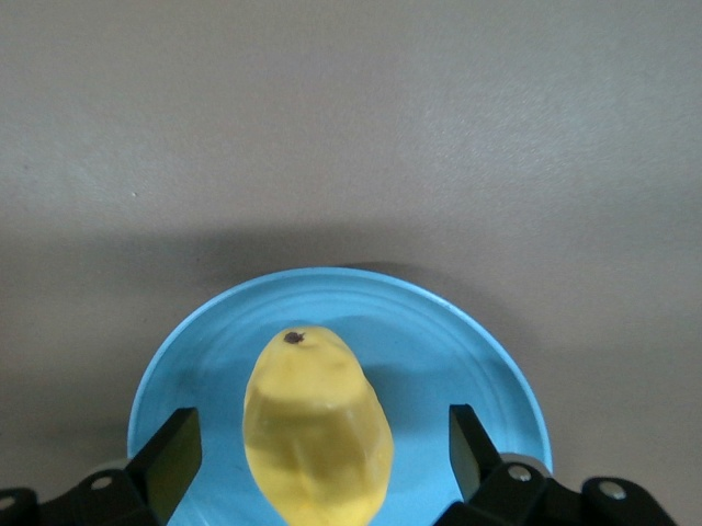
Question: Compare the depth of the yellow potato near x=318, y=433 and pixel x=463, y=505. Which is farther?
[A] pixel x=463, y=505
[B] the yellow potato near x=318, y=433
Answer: B

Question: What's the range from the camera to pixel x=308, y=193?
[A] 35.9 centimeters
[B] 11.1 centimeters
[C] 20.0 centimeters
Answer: C

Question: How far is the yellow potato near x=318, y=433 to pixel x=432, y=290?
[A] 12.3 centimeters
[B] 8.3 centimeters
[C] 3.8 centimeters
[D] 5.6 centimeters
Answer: B

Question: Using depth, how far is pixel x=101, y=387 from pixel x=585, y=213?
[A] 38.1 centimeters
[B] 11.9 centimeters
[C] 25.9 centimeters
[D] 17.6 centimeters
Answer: C

